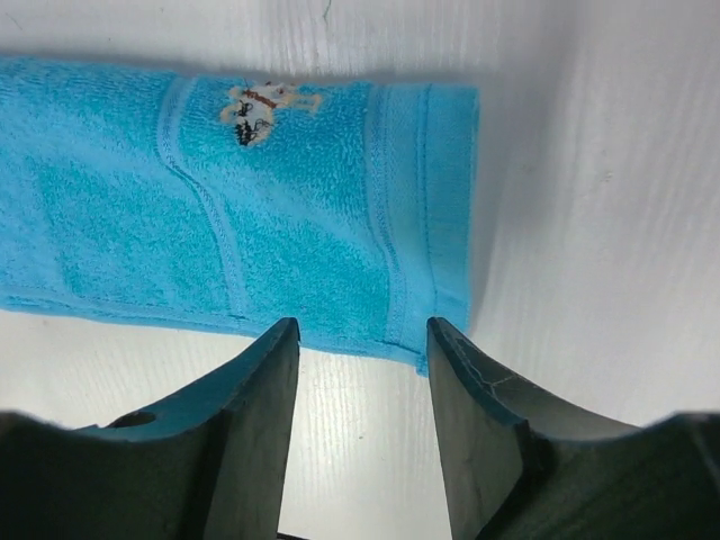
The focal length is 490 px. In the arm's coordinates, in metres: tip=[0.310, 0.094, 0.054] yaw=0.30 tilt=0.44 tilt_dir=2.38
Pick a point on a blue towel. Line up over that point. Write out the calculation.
Blue towel: pixel (118, 194)
Spot straight below the gripper: (385, 267)
Offset right in the picture ≈ -0.111 m
Offset up in the picture ≈ 0.020 m
Picture right, in the arm's axes = (cos(yaw), sin(yaw)) = (cos(0.30), sin(0.30)) = (0.955, 0.296)
Picture up, in the arm's axes = (-sin(yaw), cos(yaw)) = (-0.296, 0.955)
Move = offset right × picture right + offset up × picture up = -0.111 × (0.955, 0.296) + 0.020 × (-0.296, 0.955) = (-0.112, -0.014) m
Goal = tip + move = (0.310, 0.094) + (-0.112, -0.014) = (0.198, 0.080) m
Length of the move = √((-0.112)² + (-0.014)²) = 0.113 m
Lined up already (within 0.02 m)? 0.113 ≥ 0.02, so no
